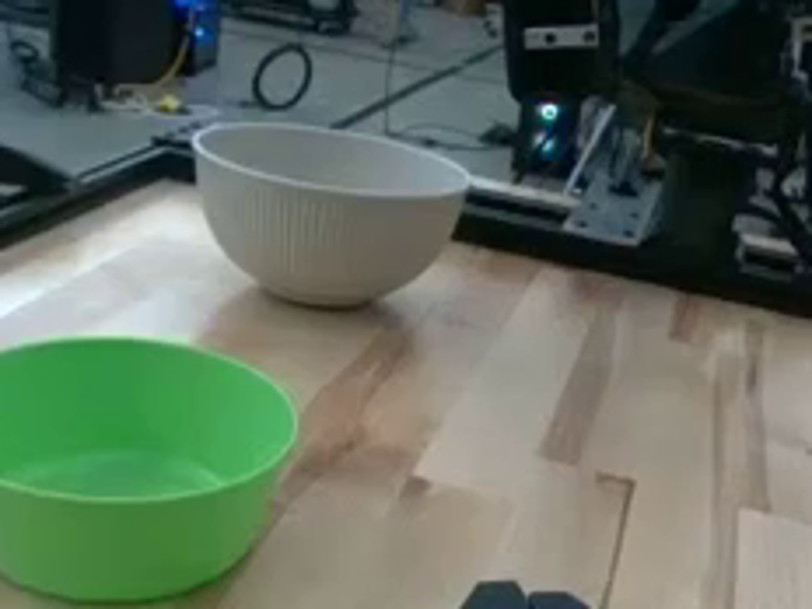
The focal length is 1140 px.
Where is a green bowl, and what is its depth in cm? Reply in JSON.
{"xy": [113, 442], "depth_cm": 43.0}
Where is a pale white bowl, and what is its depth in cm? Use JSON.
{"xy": [330, 204], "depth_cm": 55.0}
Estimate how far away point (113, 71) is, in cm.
375.4
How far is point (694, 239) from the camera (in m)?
0.71
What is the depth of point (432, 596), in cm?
39.4
